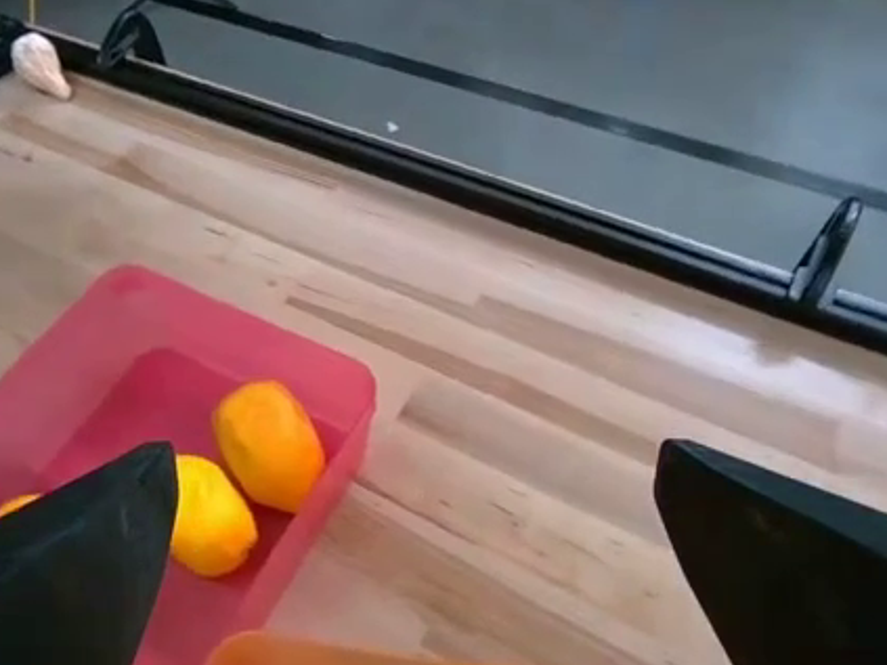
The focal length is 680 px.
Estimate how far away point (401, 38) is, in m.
2.336
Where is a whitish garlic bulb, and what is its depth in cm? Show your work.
Pixel: (34, 57)
Opposite edges: (25, 34), (48, 93)
Size in the image = sqrt((48 - 25)^2 + (93 - 34)^2) = 63 px
Real size ≈ 5.4 cm
Distance = focal length * real size / size in the image = 680 * 5.4 / 63 = 58.3 cm
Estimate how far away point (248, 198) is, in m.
0.533
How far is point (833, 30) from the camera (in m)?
2.211
